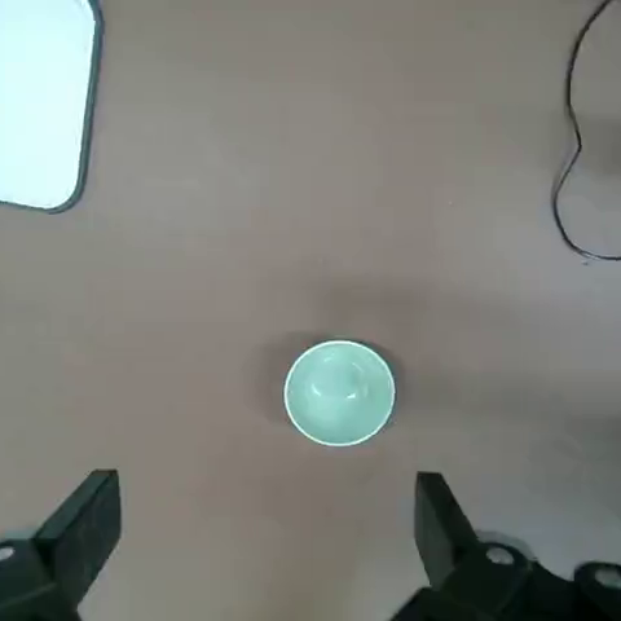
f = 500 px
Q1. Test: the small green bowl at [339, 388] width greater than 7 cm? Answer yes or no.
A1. yes

